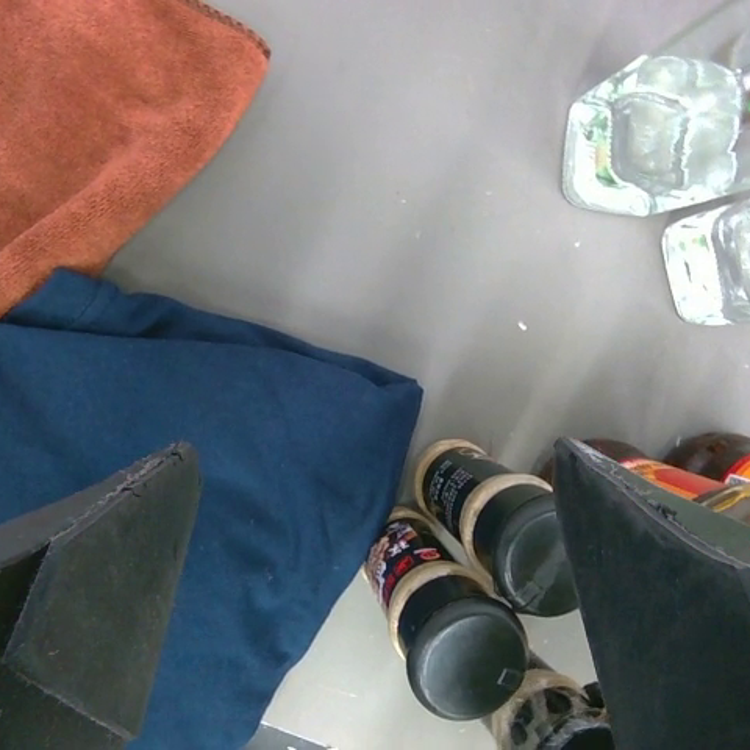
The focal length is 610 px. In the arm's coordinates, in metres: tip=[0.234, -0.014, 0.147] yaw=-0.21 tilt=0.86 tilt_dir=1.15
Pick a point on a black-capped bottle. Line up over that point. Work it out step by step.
Black-capped bottle: pixel (460, 639)
Spot straight below the gripper: (314, 412)
Gap right in the image: about 0.034 m
Gap up in the image: about -0.064 m
Image right, in the arm's axes = (cos(yaw), sin(yaw)) = (cos(-0.21), sin(-0.21)) = (0.978, -0.208)
Image up, in the arm's axes = (-sin(yaw), cos(yaw)) = (0.208, 0.978)
Move = gap right * image right + gap up * image up = 0.034 * (0.978, -0.208) + (-0.064) * (0.208, 0.978) = (0.020, -0.070) m
New position = tip + move = (0.234, -0.014) + (0.020, -0.070) = (0.254, -0.084) m
Distance to move = sqrt(0.020^2 + (-0.070)^2) = 0.073 m
Already lined up (within 0.02 m)? 0.073 >= 0.02, so no
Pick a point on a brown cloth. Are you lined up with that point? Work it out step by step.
Brown cloth: pixel (33, 125)
Spot straight below the gripper: (314, 412)
Gap right in the image: about -0.109 m
Gap up in the image: about 0.114 m
Image right, in the arm's axes = (cos(yaw), sin(yaw)) = (cos(-0.21), sin(-0.21)) = (0.978, -0.208)
Image up, in the arm's axes = (-sin(yaw), cos(yaw)) = (0.208, 0.978)
Move = gap right * image right + gap up * image up = -0.109 * (0.978, -0.208) + 0.114 * (0.208, 0.978) = (-0.083, 0.134) m
New position = tip + move = (0.234, -0.014) + (-0.083, 0.134) = (0.151, 0.120) m
Distance to move = sqrt((-0.083)^2 + 0.134^2) = 0.158 m
Lined up (within 0.02 m)? 0.158 >= 0.02, so no
